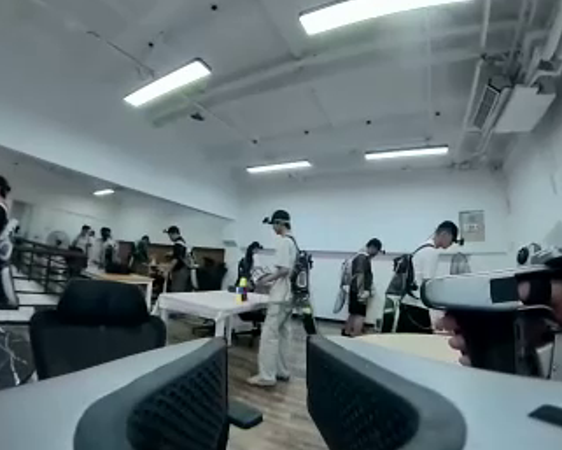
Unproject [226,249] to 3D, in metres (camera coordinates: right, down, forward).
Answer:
(-1.503, 0.692, 7.232)

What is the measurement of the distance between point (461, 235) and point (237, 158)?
17.957 feet

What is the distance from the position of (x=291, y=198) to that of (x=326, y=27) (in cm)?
508.4

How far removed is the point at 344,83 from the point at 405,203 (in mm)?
3229

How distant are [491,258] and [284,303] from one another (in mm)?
4834

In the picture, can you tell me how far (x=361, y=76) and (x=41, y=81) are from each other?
479.7 centimetres

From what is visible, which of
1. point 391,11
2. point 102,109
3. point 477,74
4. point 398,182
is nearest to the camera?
point 391,11

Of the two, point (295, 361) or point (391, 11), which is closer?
point (391, 11)

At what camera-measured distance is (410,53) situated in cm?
277.8

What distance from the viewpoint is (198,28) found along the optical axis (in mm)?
2819

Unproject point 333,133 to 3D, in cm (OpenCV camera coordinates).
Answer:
(107.1, -182.4, 508.5)

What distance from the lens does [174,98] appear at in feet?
13.47

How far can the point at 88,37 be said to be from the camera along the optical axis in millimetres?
2653

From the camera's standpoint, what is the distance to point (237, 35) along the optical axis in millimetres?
2960

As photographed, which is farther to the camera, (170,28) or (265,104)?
(265,104)

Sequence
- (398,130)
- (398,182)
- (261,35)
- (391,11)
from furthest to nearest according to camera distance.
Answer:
(398,182) > (398,130) > (261,35) > (391,11)

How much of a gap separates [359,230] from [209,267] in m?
3.54

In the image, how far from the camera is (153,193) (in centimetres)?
477.9

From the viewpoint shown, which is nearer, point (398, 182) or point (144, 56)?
point (144, 56)

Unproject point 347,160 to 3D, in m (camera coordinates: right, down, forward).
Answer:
(1.559, -1.498, 5.954)

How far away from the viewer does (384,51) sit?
2.91 m

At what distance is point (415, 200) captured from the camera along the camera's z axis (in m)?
5.63

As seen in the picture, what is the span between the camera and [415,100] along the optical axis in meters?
3.88
